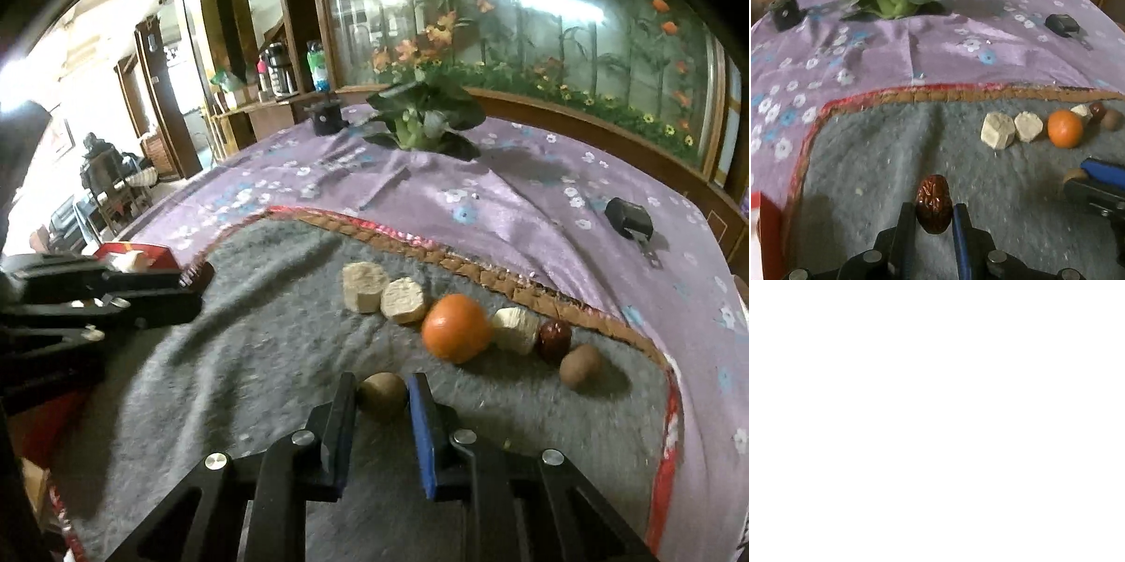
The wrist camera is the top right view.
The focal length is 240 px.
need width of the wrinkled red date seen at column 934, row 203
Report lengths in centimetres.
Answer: 1.8
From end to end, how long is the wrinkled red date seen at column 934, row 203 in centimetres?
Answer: 3.1
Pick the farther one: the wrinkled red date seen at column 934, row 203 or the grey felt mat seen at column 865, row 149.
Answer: grey felt mat
